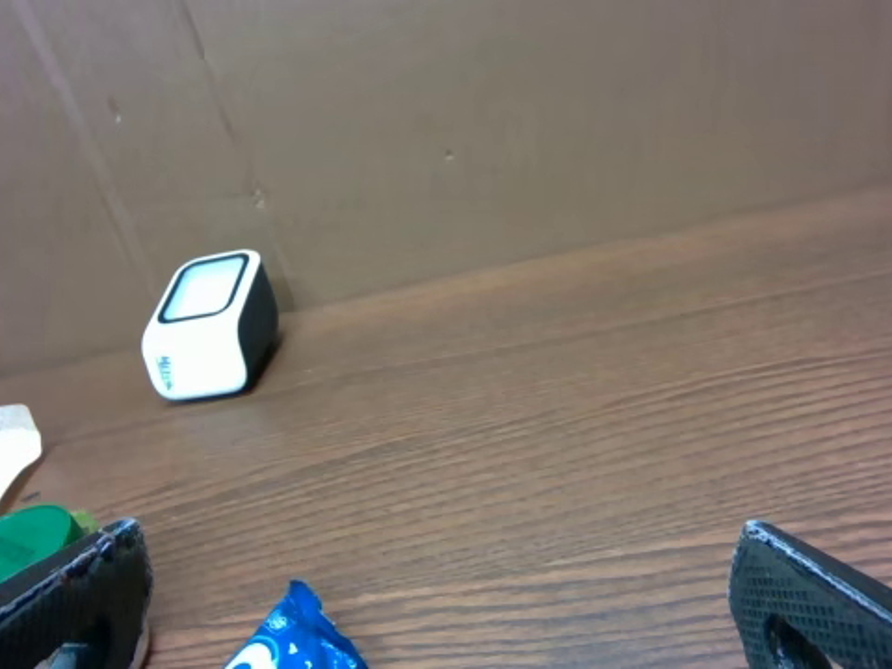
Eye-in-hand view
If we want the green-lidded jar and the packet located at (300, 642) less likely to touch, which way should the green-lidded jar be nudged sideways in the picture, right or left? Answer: left
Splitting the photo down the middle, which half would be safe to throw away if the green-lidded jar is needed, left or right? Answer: right
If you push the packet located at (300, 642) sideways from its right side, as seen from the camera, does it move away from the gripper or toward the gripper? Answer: away from the gripper
